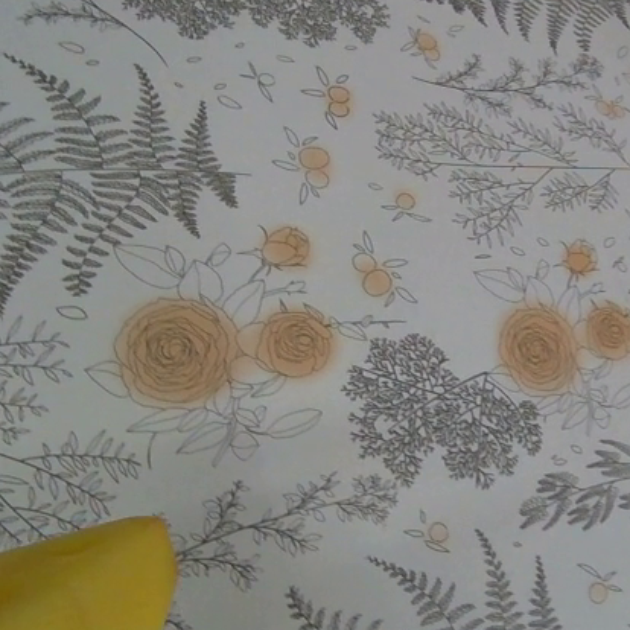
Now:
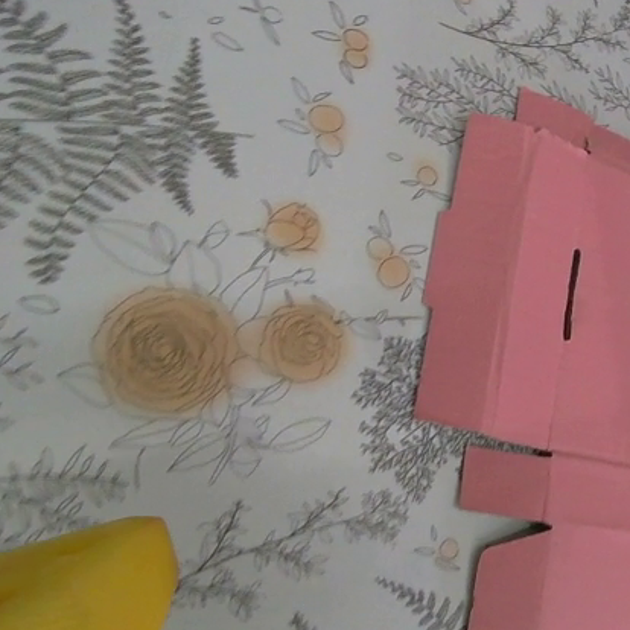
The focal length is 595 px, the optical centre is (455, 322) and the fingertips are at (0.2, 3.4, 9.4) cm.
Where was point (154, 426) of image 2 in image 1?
[165, 414]
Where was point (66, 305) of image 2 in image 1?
[93, 313]
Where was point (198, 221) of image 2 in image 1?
[204, 244]
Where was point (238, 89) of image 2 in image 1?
[237, 137]
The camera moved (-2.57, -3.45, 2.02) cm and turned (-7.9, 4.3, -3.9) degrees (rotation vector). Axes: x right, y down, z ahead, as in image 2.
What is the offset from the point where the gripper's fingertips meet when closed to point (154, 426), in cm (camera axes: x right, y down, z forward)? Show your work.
Same point in image 1: (165, 414)
Lens distortion: small
Without the rotation = (165, 414) rotated by (7.9, -4.3, 3.9) degrees = (108, 311)
Parallax in y = 311 - 426 = -115 px
Pixels from centre = 311 - 322 = -11 px
Depth = (focal length × move down - pixels from centre × move ahead) / parallax = (595 × (-3.45) - (-11) × 2.02) / (-115) = (-2052.75 - (-22.22)) / (-115) = -2030.53 / (-115) = 17.7 cm
Right of the camera = (x - centre x) × depth / focal length = (154 - 455) × 17.7 / 595 = -9.0 cm
Down from the camera = (y - centre y) × depth / focal length = (426 - 322) × 17.7 / 595 = 3.1 cm
Offset = (right, down, depth) - fingertips = (-9.0, 3.1, 17.7) - (0.2, 3.4, 9.4) = (-9.2, -0.3, 8.3) cm
Between the fingers? no
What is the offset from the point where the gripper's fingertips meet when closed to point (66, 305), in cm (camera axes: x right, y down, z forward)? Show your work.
Same point in image 1: (93, 313)
Lens distortion: small
Without the rotation = (93, 313) rotated by (7.9, -4.3, 3.9) degrees = (27, 200)
Parallax in y = 200 - 305 = -105 px
Pixels from centre = 200 - 322 = -122 px
Depth = (focal length × move down - pixels from centre × move ahead) / parallax = (595 × (-3.45) - (-122) × 2.02) / (-105) = (-2052.75 - (-246.44)) / (-105) = -1806.31 / (-105) = 17.2 cm
Right of the camera = (x - centre x) × depth / focal length = (66 - 455) × 17.2 / 595 = -11.2 cm
Down from the camera = (y - centre y) × depth / focal length = (305 - 322) × 17.2 / 595 = -0.5 cm
Offset = (right, down, depth) - fingertips = (-11.2, -0.5, 17.2) - (0.2, 3.4, 9.4) = (-11.4, -3.9, 7.8) cm
Between the fingers? no
